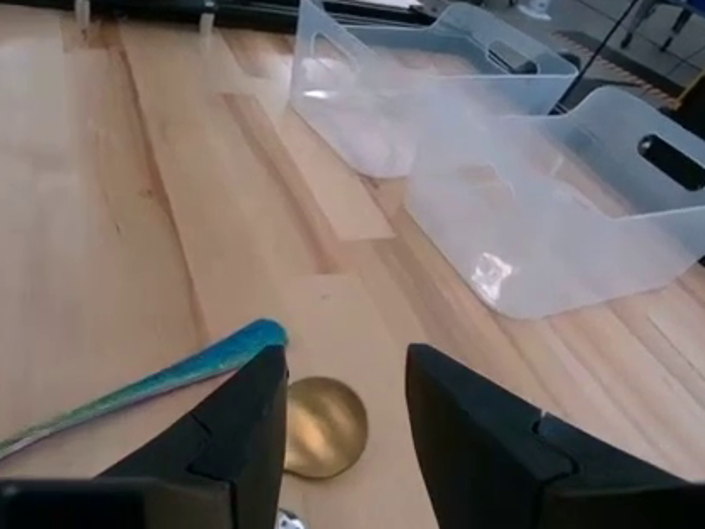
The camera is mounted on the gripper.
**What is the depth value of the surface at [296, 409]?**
0.218 m.

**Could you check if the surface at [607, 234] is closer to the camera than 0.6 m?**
Yes.

